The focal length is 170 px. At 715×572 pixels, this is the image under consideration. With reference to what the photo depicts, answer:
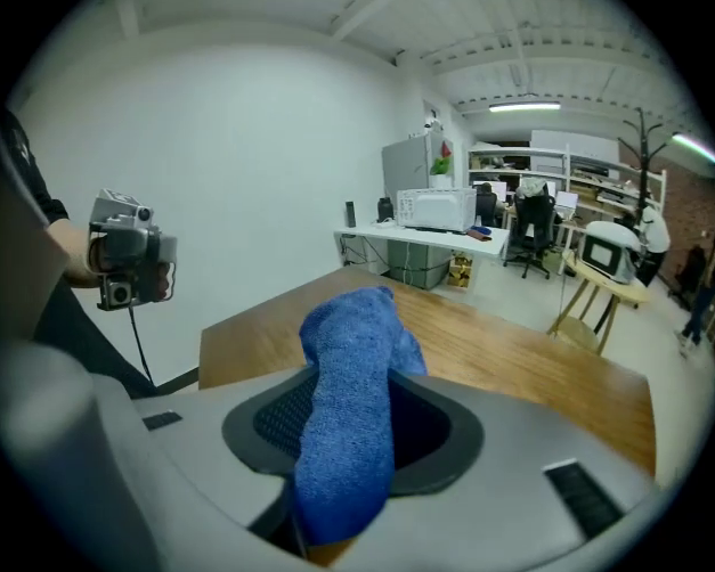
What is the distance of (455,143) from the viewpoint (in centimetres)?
236.7

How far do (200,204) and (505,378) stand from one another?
59.57 inches

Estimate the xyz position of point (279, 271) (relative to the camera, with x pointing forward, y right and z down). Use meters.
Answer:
(1.273, -0.602, -0.110)

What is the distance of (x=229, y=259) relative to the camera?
1016 mm

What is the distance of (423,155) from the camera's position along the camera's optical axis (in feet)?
3.95

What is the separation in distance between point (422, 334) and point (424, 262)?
144.3cm

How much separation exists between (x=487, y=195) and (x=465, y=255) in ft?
3.48

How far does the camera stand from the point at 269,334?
0.40 metres

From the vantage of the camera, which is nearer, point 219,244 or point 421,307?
point 421,307

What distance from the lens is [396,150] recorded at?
1363 mm

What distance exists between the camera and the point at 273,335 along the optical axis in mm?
399

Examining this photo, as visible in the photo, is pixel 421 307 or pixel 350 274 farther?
pixel 350 274

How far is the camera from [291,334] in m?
0.40

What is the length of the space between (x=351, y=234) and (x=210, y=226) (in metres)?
0.99

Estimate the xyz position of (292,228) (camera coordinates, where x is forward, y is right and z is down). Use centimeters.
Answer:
(123.1, -49.3, -43.8)

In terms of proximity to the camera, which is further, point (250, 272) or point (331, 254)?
point (331, 254)

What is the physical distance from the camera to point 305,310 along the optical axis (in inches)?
19.08

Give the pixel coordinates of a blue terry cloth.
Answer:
(349, 386)
